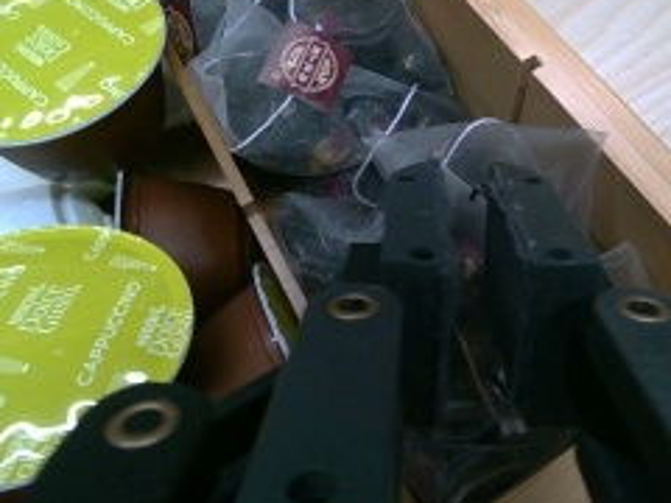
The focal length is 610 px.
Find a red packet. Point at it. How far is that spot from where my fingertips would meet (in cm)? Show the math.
Where the fingertips would meet: pixel (468, 219), depth ≈ 11.2 cm
Red packet: pixel (308, 62), depth ≈ 15.8 cm
Ahead = object depth − fingertip depth = 15.8 − 11.2 = 4.6 cm
Right of the fingertips ≈ -3.7 cm
Down from the fingertips ≈ -3.8 cm
Distance = √(ahead² + right² + down²) = √(4.6² + (-3.7)² + (-3.8)²) = 7.0 cm
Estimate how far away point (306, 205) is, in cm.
17.0
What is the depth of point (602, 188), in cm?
13.0
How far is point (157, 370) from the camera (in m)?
0.102
